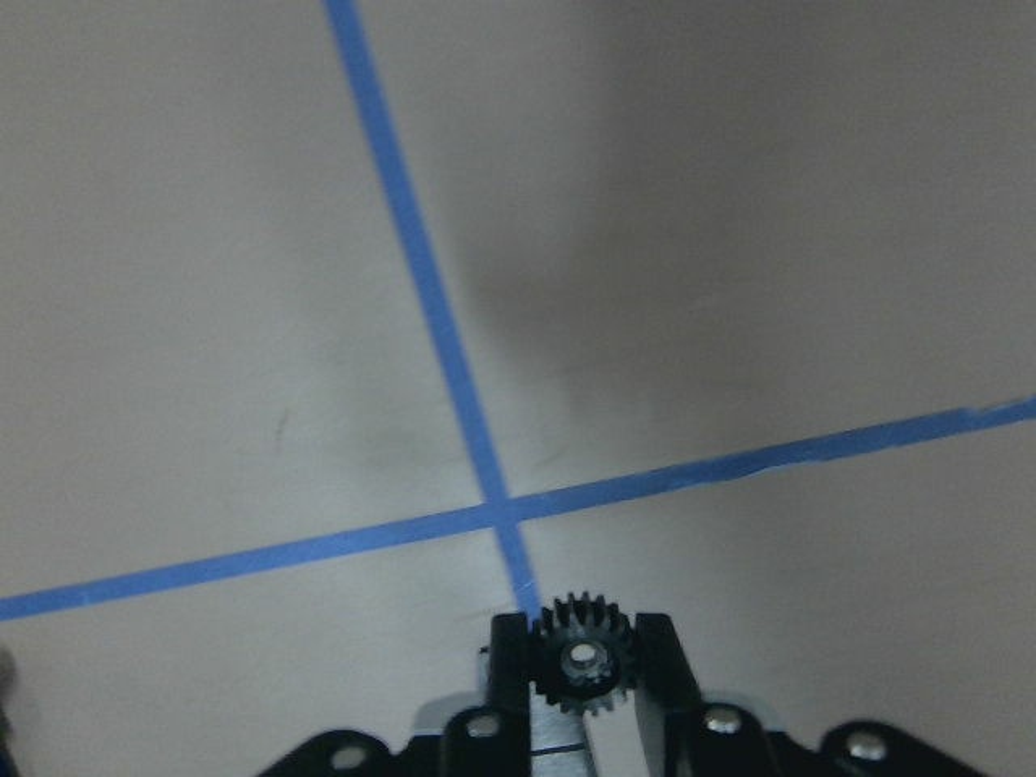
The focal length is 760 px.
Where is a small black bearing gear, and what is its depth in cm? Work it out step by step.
Location: (585, 656)
Edge pixels: (584, 594), (584, 711)
Apparent size = 711 − 594 = 117 px
Physical size ≈ 2.2 cm
Depth = focal length × physical size / apparent size = 760 × 2.2 / 117 = 14.3 cm
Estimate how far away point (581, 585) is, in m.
0.303
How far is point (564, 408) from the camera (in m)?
0.281
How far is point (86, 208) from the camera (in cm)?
26.3
